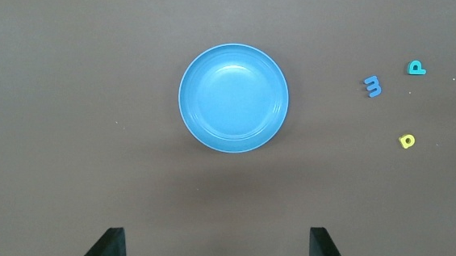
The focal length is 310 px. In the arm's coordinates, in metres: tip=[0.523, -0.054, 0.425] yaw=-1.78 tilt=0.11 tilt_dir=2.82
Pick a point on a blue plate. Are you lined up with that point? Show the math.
Blue plate: pixel (232, 93)
Going straight down, the gripper lands at: (235, 104)
Error right in the image ~ -0.005 m
Error up in the image ~ 0.022 m
Image right, in the arm's axes = (cos(yaw), sin(yaw)) = (cos(-1.78), sin(-1.78)) = (-0.208, -0.978)
Image up, in the arm's axes = (-sin(yaw), cos(yaw)) = (0.978, -0.208)
Move = error right * image right + error up * image up = -0.005 * (-0.208, -0.978) + 0.022 * (0.978, -0.208) = (0.023, 0.000) m
Target = tip + move = (0.523, -0.054) + (0.023, 0.000) = (0.546, -0.054) m
Distance to move = sqrt(0.023**2 + 0.000**2) = 0.023 m
Lined up (within 0.02 m)? 0.023 >= 0.02, so no
